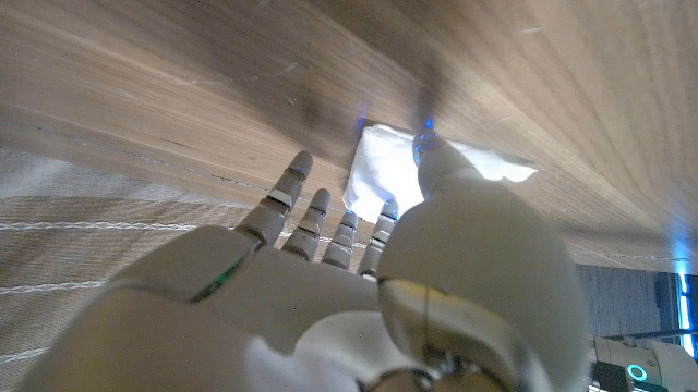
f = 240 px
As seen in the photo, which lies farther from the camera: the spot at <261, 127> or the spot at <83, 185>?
The spot at <83, 185>.

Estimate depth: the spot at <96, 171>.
50.6 cm.

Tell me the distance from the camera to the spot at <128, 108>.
18.2 cm.

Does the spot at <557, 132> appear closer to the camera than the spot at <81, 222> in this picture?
Yes.

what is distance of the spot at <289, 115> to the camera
14.9 cm.

